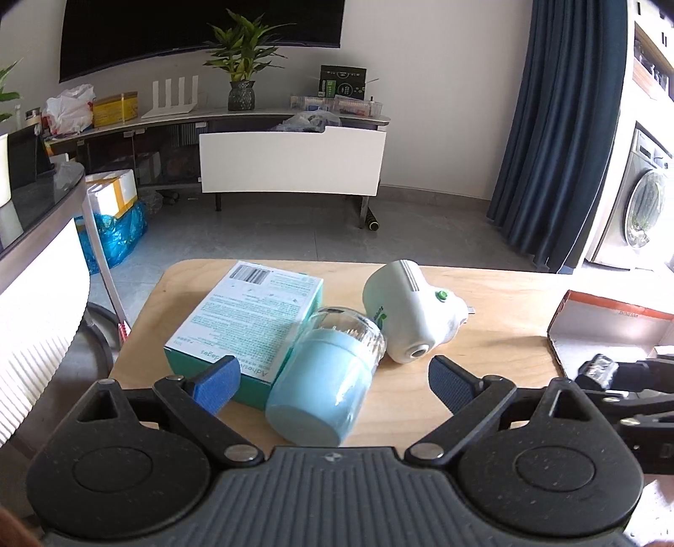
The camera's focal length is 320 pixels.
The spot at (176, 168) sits 111.2cm from the camera.
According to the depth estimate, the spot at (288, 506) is 4.5cm from the camera.
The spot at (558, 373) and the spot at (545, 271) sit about 108.9cm from each other.
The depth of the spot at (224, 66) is 87.2cm.
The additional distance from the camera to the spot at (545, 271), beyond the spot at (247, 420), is 89.9cm.
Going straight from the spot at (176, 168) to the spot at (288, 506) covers 135.6cm.
